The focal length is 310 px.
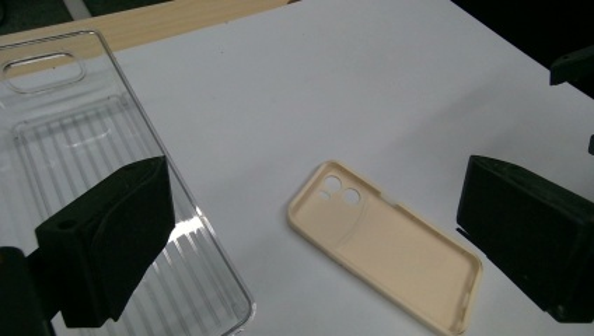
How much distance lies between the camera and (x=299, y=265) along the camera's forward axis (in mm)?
246

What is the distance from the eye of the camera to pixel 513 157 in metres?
0.36

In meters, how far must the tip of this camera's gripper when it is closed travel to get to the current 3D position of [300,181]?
0.18

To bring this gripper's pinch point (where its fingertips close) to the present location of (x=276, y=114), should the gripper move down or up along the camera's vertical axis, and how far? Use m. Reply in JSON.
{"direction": "up", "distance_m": 0.060}

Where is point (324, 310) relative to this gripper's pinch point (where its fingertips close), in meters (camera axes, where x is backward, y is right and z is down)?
(-0.120, 0.011, 0.107)

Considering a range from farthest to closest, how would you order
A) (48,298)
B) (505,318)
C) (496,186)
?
(505,318), (496,186), (48,298)

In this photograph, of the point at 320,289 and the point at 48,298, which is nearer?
the point at 48,298

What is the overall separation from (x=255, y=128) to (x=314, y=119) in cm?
6.6

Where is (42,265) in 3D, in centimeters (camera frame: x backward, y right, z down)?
(-5.9, -4.9, 1.9)

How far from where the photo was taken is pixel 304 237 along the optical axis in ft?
0.85

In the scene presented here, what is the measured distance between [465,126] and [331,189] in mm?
206

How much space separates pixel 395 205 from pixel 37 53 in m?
0.33

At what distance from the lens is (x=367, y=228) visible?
274 millimetres

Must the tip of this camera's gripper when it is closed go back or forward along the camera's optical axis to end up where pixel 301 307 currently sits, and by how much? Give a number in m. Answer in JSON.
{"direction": "forward", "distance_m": 0.118}

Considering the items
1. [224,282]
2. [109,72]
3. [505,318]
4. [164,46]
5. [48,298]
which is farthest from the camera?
[164,46]

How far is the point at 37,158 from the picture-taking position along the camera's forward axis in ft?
0.83

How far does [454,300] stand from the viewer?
253mm

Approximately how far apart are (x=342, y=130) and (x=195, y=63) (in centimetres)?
18.3

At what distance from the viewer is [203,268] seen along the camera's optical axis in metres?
0.23

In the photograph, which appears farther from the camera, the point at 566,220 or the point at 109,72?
the point at 109,72

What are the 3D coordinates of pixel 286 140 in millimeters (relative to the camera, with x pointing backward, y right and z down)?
(-309, -10, -28)

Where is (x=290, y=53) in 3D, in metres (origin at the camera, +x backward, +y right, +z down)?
(-0.382, -0.008, -0.144)

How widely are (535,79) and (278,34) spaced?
1.289 feet

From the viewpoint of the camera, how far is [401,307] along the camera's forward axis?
0.24 meters

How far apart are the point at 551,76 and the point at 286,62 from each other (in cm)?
26.0

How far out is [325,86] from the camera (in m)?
0.36
